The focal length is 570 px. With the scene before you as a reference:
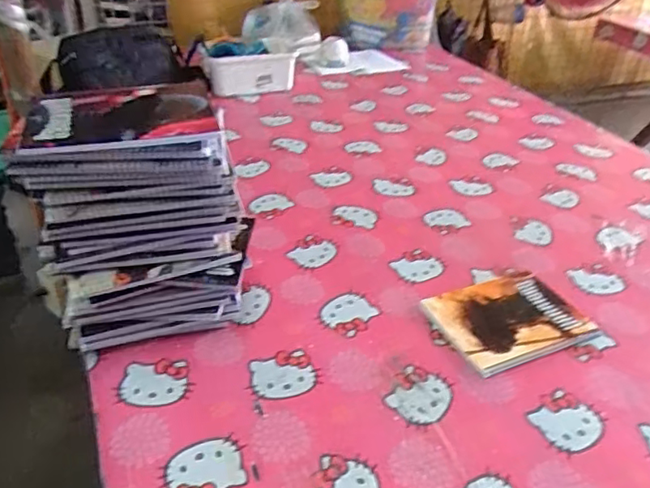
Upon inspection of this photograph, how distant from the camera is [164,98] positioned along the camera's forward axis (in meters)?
0.680

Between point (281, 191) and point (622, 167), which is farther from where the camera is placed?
point (622, 167)

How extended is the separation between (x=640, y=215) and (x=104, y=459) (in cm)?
97.1

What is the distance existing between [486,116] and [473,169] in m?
0.326

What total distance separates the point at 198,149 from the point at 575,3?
2209 millimetres

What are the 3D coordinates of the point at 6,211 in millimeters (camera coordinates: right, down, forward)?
(-1040, -107, 1874)

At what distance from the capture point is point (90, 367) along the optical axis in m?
0.702

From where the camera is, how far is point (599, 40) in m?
2.503

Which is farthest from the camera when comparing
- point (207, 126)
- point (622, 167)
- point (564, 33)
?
point (564, 33)

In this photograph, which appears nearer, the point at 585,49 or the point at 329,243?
the point at 329,243

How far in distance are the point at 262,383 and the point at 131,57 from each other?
35.83 inches

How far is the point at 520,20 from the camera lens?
2.352 m

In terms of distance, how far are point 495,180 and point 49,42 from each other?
0.989m

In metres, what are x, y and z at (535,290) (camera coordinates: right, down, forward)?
(0.309, 0.068, 0.843)

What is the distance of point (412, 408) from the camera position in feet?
2.189

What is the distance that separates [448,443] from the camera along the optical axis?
2.066ft

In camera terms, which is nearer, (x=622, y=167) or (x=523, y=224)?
(x=523, y=224)

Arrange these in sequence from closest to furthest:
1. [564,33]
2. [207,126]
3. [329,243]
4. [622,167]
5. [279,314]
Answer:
1. [207,126]
2. [279,314]
3. [329,243]
4. [622,167]
5. [564,33]

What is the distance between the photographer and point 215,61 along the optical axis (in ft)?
4.727

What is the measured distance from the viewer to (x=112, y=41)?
126.1 centimetres

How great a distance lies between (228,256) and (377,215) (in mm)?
383

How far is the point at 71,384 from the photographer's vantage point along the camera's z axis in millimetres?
1715

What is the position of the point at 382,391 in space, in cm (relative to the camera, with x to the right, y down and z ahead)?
(6.9, 17.7, 68.5)
